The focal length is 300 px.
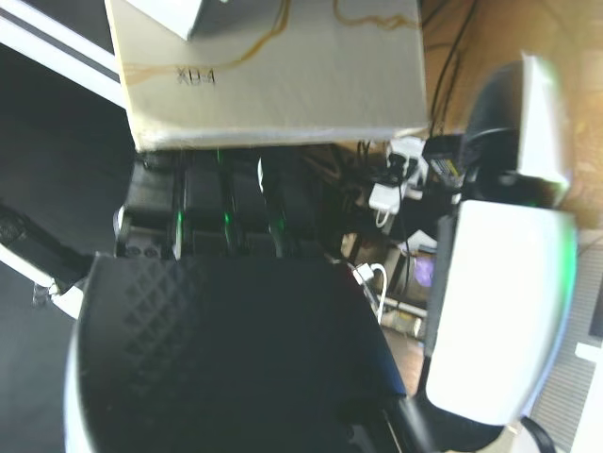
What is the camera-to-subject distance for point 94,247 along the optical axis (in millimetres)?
483

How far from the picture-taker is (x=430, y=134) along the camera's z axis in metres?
0.563

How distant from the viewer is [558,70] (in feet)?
1.528

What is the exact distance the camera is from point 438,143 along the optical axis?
1.804 ft

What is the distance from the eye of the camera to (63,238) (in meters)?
0.453

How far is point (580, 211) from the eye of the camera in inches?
58.92

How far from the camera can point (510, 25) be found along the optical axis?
484 millimetres

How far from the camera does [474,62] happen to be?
0.520 m
